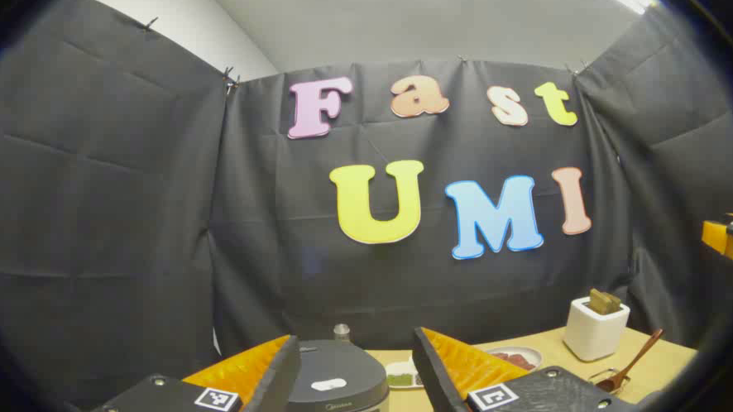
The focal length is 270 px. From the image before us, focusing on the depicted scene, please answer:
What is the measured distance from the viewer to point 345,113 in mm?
1093

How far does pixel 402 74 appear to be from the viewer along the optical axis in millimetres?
1126

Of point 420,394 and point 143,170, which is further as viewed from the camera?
point 143,170

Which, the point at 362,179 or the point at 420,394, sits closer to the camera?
the point at 420,394

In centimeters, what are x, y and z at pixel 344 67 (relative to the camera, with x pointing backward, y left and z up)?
(-117.4, 10.5, 80.4)

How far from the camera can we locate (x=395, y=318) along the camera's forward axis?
88.8 centimetres

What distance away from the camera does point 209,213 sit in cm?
102.5

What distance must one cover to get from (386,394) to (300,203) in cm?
82.3

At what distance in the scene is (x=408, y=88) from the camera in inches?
43.19

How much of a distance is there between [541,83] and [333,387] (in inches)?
63.82

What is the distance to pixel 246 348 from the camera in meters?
0.90

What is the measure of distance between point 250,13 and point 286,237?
8.777 ft

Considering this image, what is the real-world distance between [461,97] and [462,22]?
6.188 feet

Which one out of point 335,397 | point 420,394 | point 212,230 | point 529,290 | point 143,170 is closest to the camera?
point 335,397

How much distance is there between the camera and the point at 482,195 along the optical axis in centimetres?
94.3

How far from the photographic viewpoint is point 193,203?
36.76 inches

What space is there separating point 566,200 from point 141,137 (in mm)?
1715

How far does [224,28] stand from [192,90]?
5.309 feet

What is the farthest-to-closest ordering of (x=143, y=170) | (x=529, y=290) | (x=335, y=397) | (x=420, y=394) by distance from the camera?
(x=529, y=290) > (x=143, y=170) > (x=420, y=394) > (x=335, y=397)

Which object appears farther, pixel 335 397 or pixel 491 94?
pixel 491 94

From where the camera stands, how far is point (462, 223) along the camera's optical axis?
93.3 cm

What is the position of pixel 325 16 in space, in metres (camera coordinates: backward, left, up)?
(-2.011, 0.393, 2.209)

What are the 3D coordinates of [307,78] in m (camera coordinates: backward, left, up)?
(-1.169, 0.294, 0.737)
